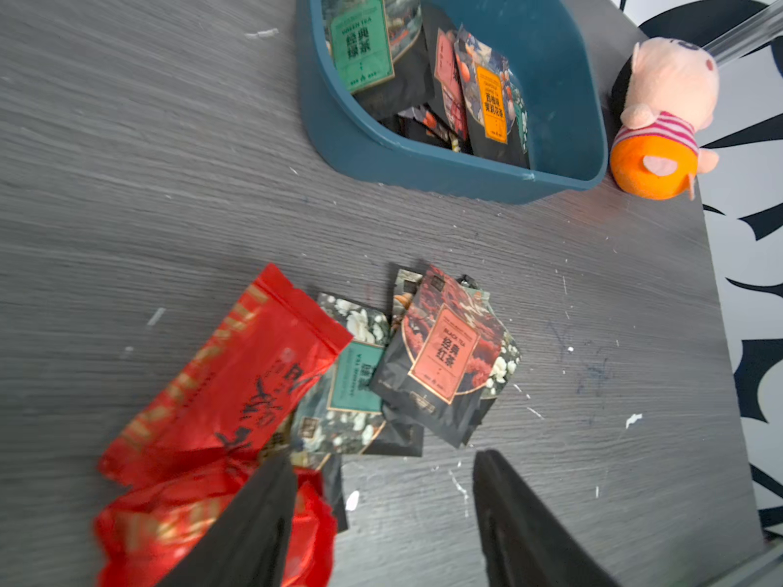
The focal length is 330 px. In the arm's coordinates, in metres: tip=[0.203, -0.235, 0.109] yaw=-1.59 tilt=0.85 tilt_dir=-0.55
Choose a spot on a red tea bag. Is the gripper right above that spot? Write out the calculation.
Red tea bag: at (219, 409)
Where the gripper would land: (290, 429)
Gap right in the image ≈ -0.035 m
Gap up in the image ≈ 0.011 m
Image right, in the arm's axes = (cos(yaw), sin(yaw)) = (cos(-1.59), sin(-1.59)) = (-0.019, -1.000)
Image up, in the arm's axes = (-sin(yaw), cos(yaw)) = (1.000, -0.019)
Move = gap right · image right + gap up · image up = -0.035 · (-0.019, -1.000) + 0.011 · (1.000, -0.019) = (0.012, 0.035) m
Goal = tip + move = (0.203, -0.235) + (0.012, 0.035) = (0.215, -0.200) m
Distance to move = √(0.012² + 0.035²) = 0.037 m
Lined up (within 0.02 m)? 0.037 ≥ 0.02, so no
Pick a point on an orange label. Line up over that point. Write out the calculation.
Orange label: at (436, 370)
Where the gripper would land: (290, 429)
Gap right in the image ≈ 0.089 m
Gap up in the image ≈ 0.028 m
Image right, in the arm's axes = (cos(yaw), sin(yaw)) = (cos(-1.59), sin(-1.59)) = (-0.019, -1.000)
Image up, in the arm's axes = (-sin(yaw), cos(yaw)) = (1.000, -0.019)
Move = gap right · image right + gap up · image up = 0.089 · (-0.019, -1.000) + 0.028 · (1.000, -0.019) = (0.026, -0.090) m
Goal = tip + move = (0.203, -0.235) + (0.026, -0.090) = (0.229, -0.325) m
Distance to move = √(0.026² + (-0.090)²) = 0.094 m
Lined up before the move (within 0.02 m)? 0.094 ≥ 0.02, so no
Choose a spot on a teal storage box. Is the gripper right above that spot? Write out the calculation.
Teal storage box: at (532, 29)
Where the gripper would land: (290, 429)
Gap right in the image ≈ 0.178 m
Gap up in the image ≈ 0.294 m
Image right, in the arm's axes = (cos(yaw), sin(yaw)) = (cos(-1.59), sin(-1.59)) = (-0.019, -1.000)
Image up, in the arm's axes = (-sin(yaw), cos(yaw)) = (1.000, -0.019)
Move = gap right · image right + gap up · image up = 0.178 · (-0.019, -1.000) + 0.294 · (1.000, -0.019) = (0.291, -0.184) m
Goal = tip + move = (0.203, -0.235) + (0.291, -0.184) = (0.494, -0.419) m
Distance to move = √(0.291² + (-0.184)²) = 0.344 m
Lined up (within 0.02 m)? 0.344 ≥ 0.02, so no
